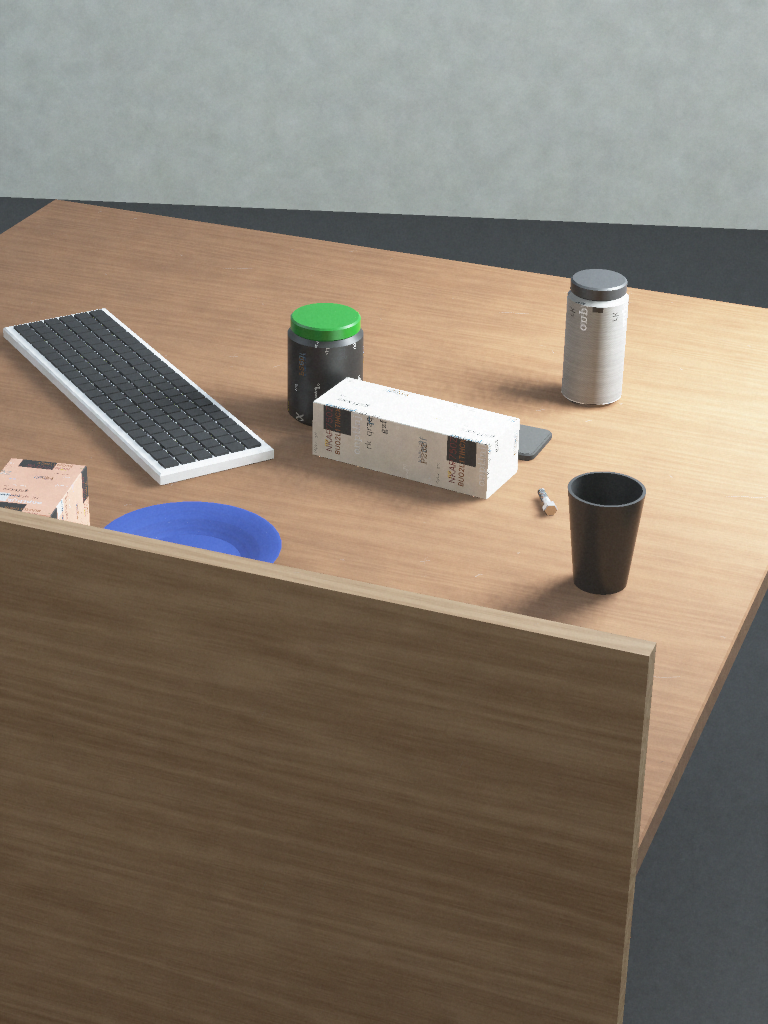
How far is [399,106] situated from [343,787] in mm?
3869

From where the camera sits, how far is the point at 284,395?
2.36m

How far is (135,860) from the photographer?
1746 mm

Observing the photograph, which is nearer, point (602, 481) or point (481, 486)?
point (602, 481)

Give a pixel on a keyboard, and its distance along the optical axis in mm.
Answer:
[137, 397], 2312 mm

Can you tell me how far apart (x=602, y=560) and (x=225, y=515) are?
377mm

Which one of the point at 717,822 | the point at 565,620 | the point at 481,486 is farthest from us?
the point at 717,822

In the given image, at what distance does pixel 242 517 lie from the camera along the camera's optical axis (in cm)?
207.0

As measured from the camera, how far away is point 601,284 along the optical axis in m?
2.29

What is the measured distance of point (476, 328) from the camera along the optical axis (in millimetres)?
2542

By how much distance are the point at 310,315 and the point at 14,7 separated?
10.761 feet

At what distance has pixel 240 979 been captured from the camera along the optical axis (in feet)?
5.78

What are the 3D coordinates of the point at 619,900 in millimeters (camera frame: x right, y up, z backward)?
(175, -289, -1583)

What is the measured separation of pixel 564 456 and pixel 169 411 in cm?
42.5

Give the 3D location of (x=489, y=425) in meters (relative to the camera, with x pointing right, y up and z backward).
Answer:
(0.107, 0.088, -2.160)

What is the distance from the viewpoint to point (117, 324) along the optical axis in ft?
8.17

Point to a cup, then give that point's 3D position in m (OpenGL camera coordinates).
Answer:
[603, 529], at (0.200, -0.016, -1.942)

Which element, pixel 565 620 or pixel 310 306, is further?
pixel 310 306

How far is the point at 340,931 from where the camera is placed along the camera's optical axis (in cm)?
169.8
